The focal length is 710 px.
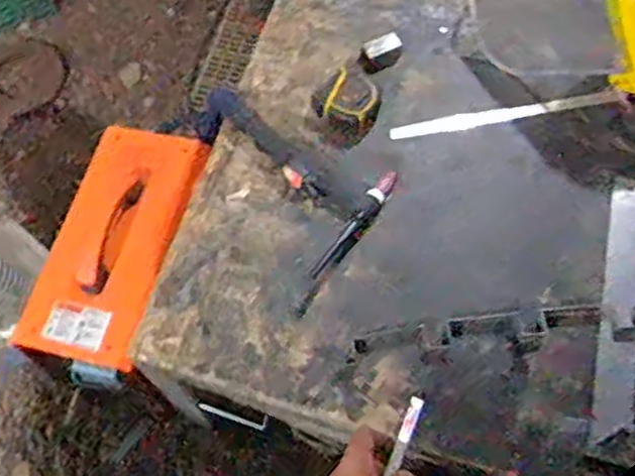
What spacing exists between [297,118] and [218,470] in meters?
0.826

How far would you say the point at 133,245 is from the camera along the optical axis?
1.098 meters

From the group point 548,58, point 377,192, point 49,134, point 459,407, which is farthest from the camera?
point 49,134

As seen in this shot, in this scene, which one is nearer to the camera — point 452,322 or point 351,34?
point 452,322

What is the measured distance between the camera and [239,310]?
2.664 feet

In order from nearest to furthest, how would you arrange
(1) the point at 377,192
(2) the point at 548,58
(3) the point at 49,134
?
1. (1) the point at 377,192
2. (2) the point at 548,58
3. (3) the point at 49,134

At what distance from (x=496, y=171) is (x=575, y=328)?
0.208 meters

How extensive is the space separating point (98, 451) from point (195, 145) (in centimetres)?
71.4

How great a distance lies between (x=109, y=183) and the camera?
1.112 meters

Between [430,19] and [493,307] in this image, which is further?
[430,19]

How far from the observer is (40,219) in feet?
5.998

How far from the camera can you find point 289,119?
91.0 centimetres

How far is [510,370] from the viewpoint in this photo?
0.781 meters

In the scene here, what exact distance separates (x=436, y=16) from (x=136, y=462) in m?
1.056

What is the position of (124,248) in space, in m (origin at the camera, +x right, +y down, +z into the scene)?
(-0.297, 0.016, 1.087)

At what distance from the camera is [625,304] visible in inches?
32.32

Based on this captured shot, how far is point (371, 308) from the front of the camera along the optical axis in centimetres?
81.0

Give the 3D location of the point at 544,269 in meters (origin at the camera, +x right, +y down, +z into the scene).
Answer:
(0.263, 0.037, 0.833)

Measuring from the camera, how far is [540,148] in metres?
0.893

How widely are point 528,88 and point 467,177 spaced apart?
0.523 ft

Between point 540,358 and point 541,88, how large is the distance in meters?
0.357

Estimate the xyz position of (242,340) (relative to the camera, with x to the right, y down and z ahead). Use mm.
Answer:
(-84, 115, 797)

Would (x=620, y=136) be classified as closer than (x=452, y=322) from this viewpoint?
No
